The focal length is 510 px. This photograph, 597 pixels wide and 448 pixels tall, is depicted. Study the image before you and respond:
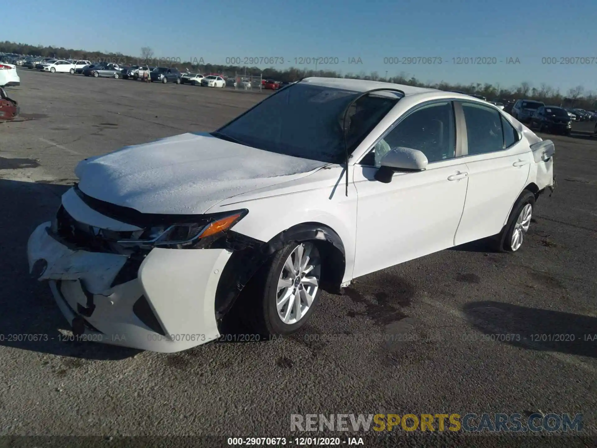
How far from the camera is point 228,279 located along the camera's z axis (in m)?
3.02

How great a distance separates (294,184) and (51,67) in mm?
60338

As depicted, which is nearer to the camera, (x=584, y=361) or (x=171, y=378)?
(x=171, y=378)

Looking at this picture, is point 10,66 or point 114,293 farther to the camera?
point 10,66

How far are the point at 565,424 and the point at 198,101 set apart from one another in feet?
89.8

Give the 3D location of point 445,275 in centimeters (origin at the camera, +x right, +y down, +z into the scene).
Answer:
(149, 53, 514)

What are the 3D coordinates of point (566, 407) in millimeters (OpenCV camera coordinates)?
(1676, 1145, 3162)

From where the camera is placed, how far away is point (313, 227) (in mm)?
3447

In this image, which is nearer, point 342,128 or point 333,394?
point 333,394

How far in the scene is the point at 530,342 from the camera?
12.9 ft

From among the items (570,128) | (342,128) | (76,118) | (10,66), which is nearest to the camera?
(342,128)

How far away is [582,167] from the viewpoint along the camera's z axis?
14.8 metres

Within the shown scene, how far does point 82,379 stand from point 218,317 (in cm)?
89

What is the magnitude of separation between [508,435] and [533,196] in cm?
368

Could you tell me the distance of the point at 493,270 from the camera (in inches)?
212

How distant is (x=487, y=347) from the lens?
3.80m

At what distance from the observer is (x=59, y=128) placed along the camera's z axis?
1302cm

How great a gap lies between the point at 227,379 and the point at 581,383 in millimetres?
2386

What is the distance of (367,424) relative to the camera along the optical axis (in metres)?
2.86

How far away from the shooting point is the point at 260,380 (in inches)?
124

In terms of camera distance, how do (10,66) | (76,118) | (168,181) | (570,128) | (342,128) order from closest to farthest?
(168,181), (342,128), (76,118), (10,66), (570,128)

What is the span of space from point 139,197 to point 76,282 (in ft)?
2.01

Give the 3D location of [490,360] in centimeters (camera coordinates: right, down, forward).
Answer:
(138, 98, 363)
